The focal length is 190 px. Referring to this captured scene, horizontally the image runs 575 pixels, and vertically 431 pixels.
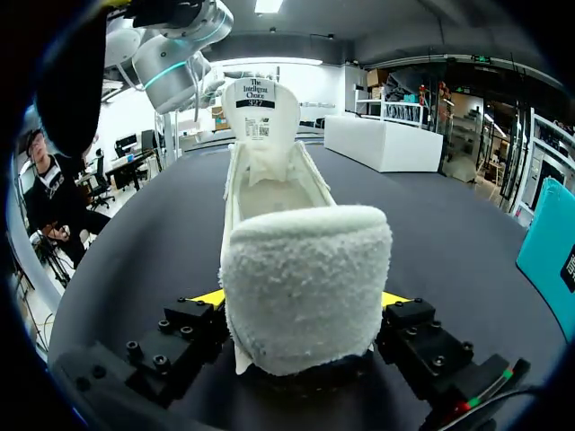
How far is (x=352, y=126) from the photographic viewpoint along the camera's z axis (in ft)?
1.754

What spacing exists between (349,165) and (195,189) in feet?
1.348

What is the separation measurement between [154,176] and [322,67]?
447.3 cm

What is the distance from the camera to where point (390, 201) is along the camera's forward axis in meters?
0.317

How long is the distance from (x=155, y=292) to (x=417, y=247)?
303 mm

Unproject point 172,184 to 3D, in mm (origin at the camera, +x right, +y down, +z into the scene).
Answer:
(-344, -98, 414)

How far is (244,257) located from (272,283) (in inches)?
0.42

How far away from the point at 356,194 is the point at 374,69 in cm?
528.6

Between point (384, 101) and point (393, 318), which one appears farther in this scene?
point (384, 101)

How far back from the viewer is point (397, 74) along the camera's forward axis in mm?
2318

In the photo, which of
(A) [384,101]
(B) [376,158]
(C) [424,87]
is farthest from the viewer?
(A) [384,101]

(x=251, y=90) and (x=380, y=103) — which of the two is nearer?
(x=251, y=90)

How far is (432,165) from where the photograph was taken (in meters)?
0.521

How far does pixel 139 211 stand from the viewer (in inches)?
11.31

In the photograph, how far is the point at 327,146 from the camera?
0.737 m

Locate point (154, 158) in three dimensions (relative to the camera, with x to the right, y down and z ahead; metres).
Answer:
(-1.702, -0.726, 1.614)

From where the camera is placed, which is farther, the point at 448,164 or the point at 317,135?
the point at 448,164

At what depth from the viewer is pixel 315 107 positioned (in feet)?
11.891

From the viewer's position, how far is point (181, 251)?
195mm

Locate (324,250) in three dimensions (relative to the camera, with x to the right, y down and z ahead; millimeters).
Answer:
(6, 8, 50)

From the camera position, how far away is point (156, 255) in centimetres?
18.5

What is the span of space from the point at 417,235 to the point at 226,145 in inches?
45.22

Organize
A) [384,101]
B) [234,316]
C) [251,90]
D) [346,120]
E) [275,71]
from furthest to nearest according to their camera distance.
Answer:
[384,101]
[275,71]
[346,120]
[251,90]
[234,316]
